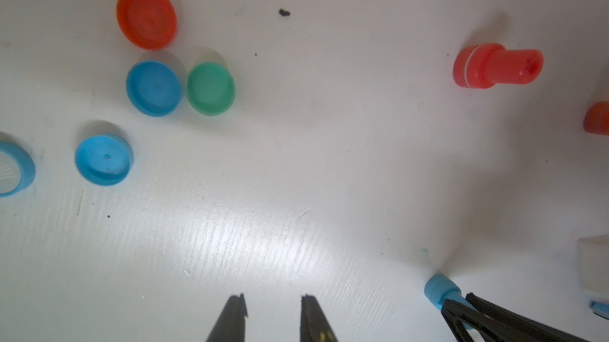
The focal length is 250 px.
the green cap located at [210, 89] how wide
0.026 m
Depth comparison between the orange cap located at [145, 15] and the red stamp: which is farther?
the red stamp
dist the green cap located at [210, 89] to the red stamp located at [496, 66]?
0.171 m
